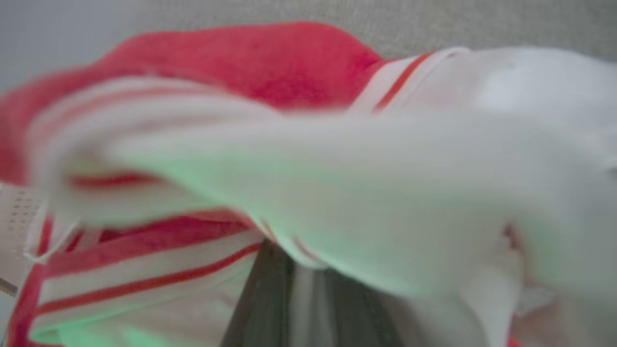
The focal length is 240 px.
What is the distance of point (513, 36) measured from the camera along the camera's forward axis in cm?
15.4

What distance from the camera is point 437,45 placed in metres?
0.16

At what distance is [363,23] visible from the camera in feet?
0.55

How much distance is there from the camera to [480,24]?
159mm

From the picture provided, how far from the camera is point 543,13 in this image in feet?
0.52

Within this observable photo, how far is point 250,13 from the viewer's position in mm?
184

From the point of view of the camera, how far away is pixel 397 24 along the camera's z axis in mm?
164

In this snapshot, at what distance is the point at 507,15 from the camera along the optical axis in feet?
0.53

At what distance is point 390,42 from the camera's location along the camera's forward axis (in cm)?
16.0
